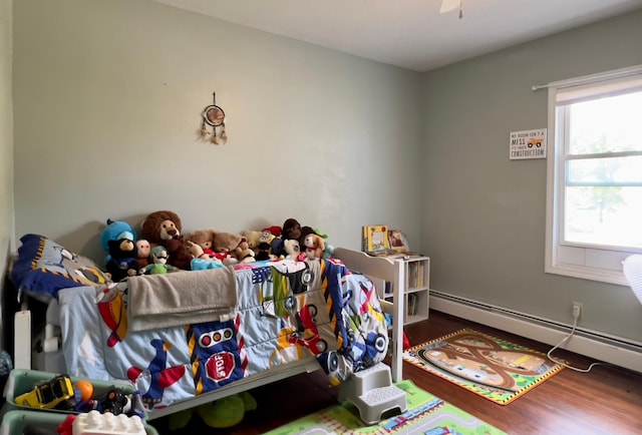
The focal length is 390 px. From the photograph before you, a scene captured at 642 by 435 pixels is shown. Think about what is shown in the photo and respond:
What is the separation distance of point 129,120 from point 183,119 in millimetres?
324

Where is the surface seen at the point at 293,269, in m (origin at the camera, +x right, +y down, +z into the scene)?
(-0.15, 0.28, 2.10)

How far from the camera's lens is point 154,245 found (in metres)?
2.40

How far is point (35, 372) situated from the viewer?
1278 mm

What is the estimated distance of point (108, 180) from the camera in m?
2.38

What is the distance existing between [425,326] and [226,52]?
108 inches

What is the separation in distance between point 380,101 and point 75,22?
240cm

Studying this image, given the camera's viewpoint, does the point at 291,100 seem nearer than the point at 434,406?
No

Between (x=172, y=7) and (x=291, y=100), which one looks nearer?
(x=172, y=7)

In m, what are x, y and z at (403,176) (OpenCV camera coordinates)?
(0.82, -0.40, 3.88)

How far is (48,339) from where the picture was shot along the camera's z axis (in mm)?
1521

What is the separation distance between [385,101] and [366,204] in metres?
0.99

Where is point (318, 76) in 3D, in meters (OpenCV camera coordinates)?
(-0.02, -1.15, 3.21)

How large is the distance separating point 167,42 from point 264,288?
172 cm

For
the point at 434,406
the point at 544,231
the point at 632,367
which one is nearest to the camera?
the point at 434,406

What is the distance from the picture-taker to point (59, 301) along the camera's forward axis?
1.52 m

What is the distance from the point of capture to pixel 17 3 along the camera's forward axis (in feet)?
6.88

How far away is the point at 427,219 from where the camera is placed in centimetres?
399

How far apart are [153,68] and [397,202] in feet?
7.89

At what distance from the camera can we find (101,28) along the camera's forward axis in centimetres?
231

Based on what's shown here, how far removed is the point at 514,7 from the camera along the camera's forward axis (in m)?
2.51

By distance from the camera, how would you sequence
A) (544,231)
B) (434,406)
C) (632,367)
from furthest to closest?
(544,231), (632,367), (434,406)

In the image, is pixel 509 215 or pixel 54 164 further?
pixel 509 215
